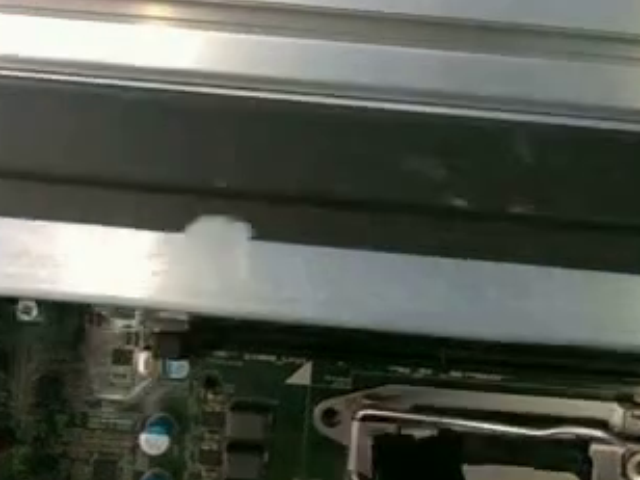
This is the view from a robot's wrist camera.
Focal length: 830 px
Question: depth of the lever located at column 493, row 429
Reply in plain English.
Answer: It's roughly 0.219 metres from the lens.

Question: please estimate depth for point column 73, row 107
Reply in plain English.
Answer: Close to 0.068 metres.

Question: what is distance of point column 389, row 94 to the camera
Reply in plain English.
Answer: Estimated at 0.238 metres.

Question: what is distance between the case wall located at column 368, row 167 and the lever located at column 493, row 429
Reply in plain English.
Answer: I get 0.167 metres.

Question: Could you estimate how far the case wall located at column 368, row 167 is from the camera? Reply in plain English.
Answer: The depth is 0.067 metres.

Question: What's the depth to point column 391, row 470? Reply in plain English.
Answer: Roughly 0.141 metres.

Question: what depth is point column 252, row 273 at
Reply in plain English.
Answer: Around 0.070 metres.

